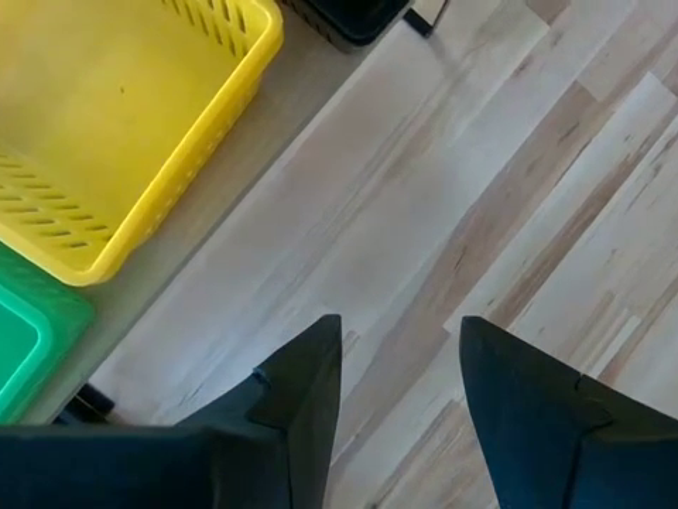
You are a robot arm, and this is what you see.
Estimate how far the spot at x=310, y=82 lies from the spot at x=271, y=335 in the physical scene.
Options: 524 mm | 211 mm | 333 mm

211 mm

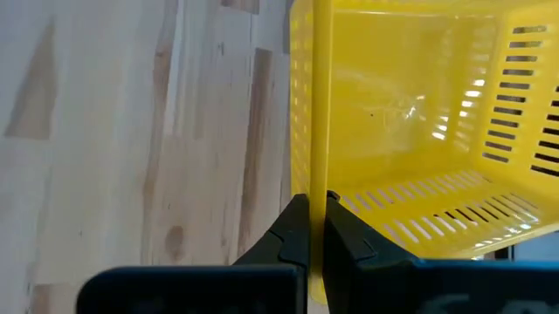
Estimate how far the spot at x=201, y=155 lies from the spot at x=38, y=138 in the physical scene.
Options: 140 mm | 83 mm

140 mm

